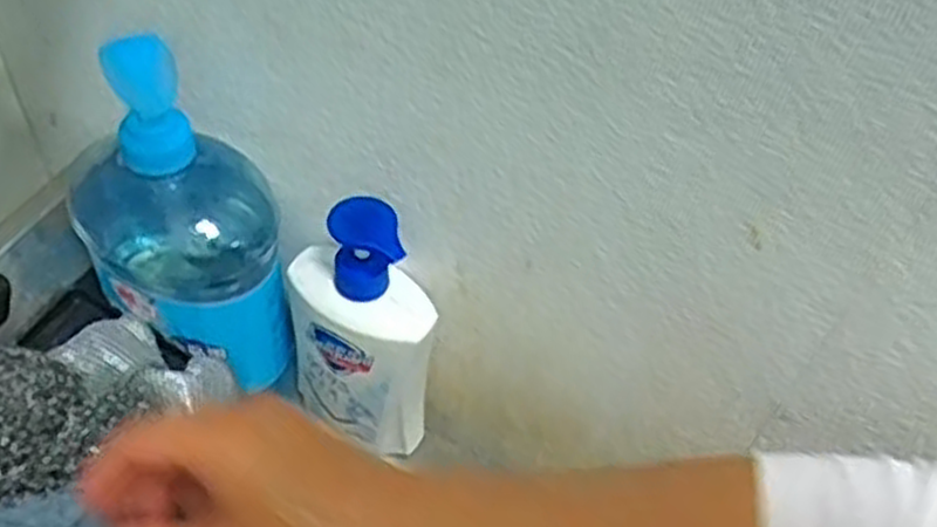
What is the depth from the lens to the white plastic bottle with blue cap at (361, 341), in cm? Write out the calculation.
Edge pixels: (351, 197), (379, 454)
True size across the line of sight ≈ 15.6 cm
Size in the image = √((379 − 351)² + (454 − 197)²) = 259 px
Focal length ≈ 910 px
Depth = focal length × true size ÷ size in the image = 910 × 15.6 ÷ 259 = 54.8 cm
